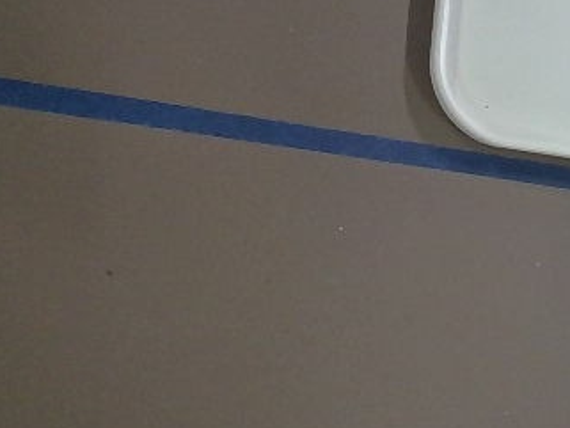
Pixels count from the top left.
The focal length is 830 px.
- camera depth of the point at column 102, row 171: 31 centimeters
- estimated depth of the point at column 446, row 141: 34 centimeters
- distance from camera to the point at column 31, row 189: 31 centimeters
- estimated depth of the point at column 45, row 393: 30 centimeters
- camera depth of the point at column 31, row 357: 30 centimeters
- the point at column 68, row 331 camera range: 30 centimeters
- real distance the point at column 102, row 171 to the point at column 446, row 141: 14 centimeters
